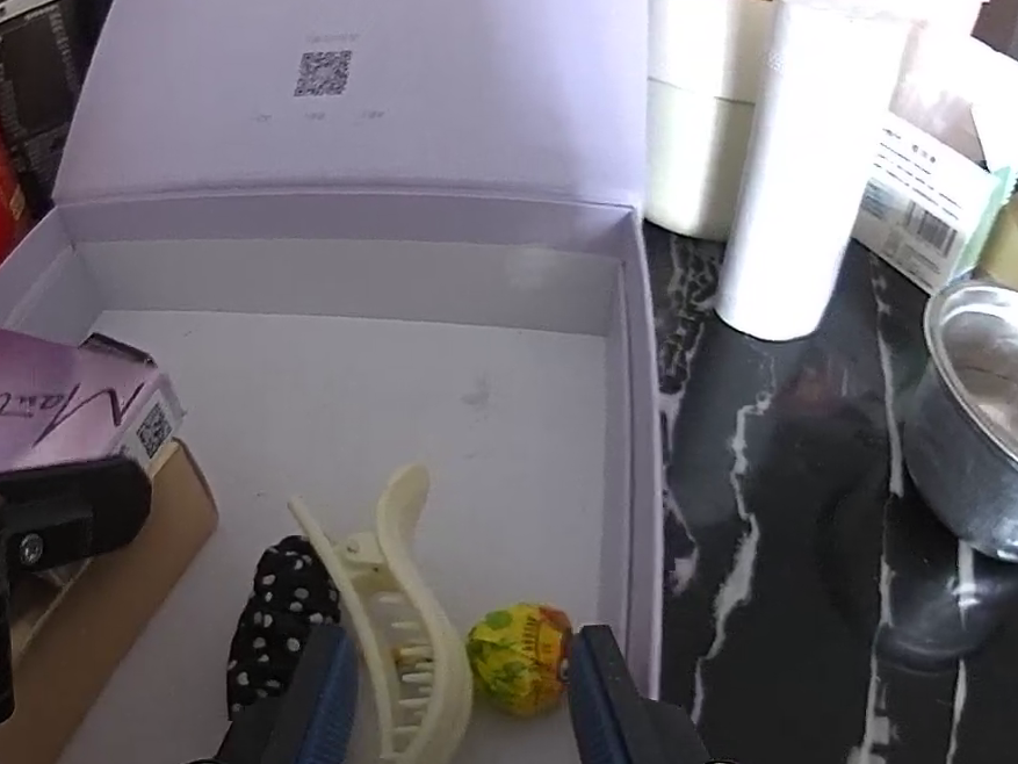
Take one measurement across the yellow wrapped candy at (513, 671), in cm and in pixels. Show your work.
Actual size ≈ 2.7 cm
Edge pixels: (508, 716), (523, 603)
Size in pixels = sqrt((523 - 508)^2 + (716 - 603)^2) = 114 px
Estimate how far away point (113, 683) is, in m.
0.173
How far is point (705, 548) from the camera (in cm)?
20.0
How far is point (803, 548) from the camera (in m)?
0.198
